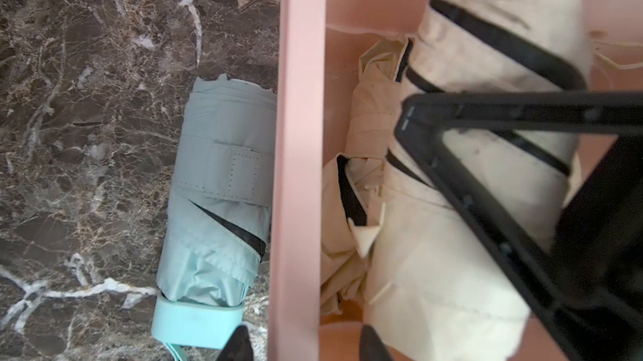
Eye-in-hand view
<question>To slide the cream umbrella at (x=494, y=51) horizontally in the image until it touches the mint umbrella at (x=217, y=189), which way does the cream umbrella at (x=494, y=51) move, left or right?</question>
<answer>left</answer>
<question>If an ultrasonic sensor beside the lens pinged both, which echo would return last: the mint umbrella at (x=217, y=189) or the cream umbrella at (x=494, y=51)?</question>
<answer>the mint umbrella</answer>
<question>With y pointing up, when moving the mouse from the mint umbrella at (x=217, y=189) to the cream umbrella at (x=494, y=51), is the vertical offset positive or negative?</question>
<answer>positive</answer>
<question>With the photo rotated by two full turns, is the cream umbrella at (x=494, y=51) to the left or right of the mint umbrella at (x=217, y=189)?</question>
<answer>right</answer>
